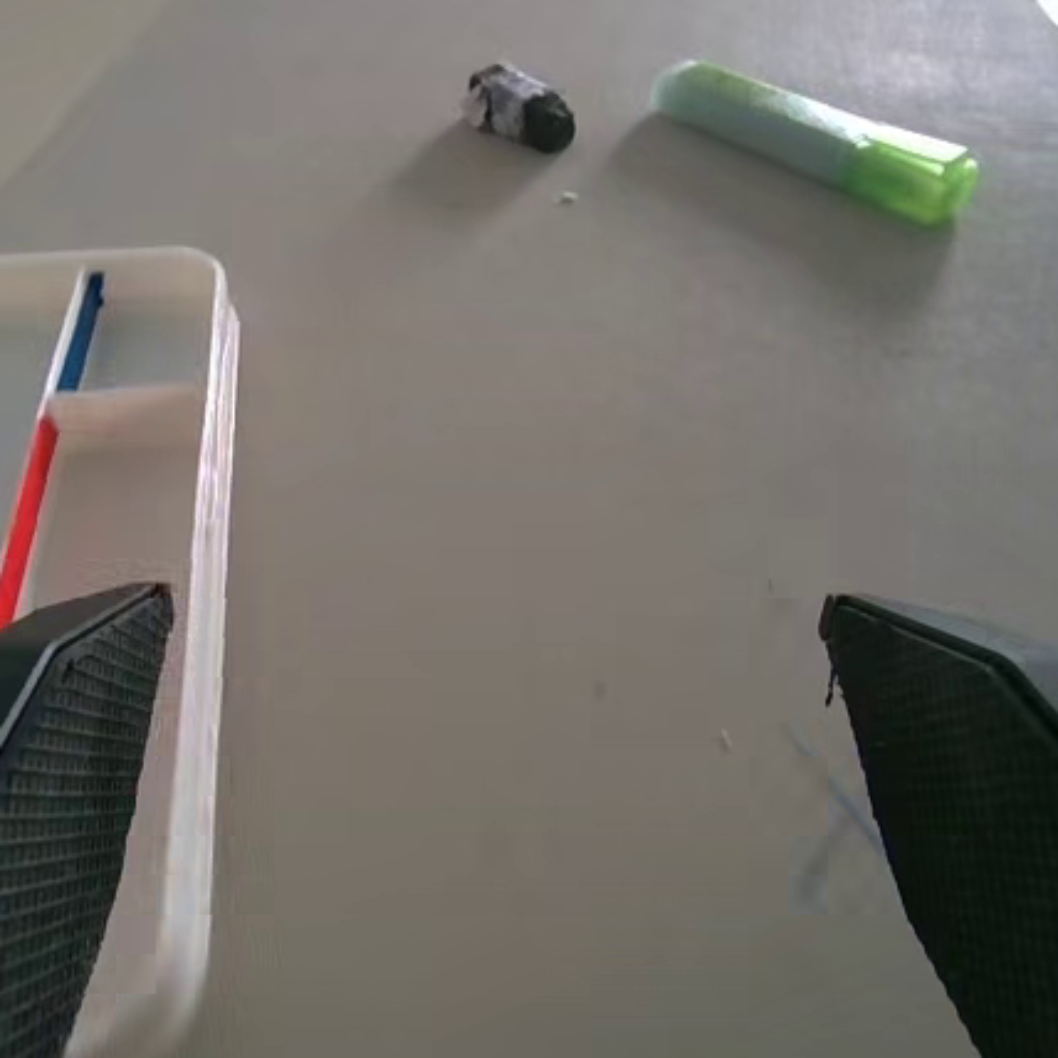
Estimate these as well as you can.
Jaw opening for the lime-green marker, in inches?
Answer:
0.9 inches
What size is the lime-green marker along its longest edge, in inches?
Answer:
4.7 inches
